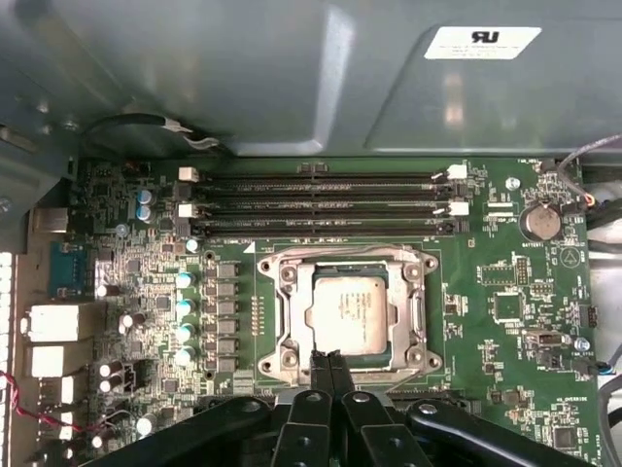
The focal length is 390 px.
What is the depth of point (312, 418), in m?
0.101
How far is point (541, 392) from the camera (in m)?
0.222
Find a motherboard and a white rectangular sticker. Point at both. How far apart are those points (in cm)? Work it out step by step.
Motherboard: at (439, 269), depth ~ 22.6 cm
White rectangular sticker: at (484, 43), depth ~ 12.0 cm
Offset across the image ~ 8.2 cm
Depth offset = 22.6 - 12.0 = 10.6 cm
Straight-line distance = sqrt(offset across the image**2 + depth offset**2) = sqrt(8.2**2 + 10.6**2) = 13.4 cm
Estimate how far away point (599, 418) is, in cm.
21.5
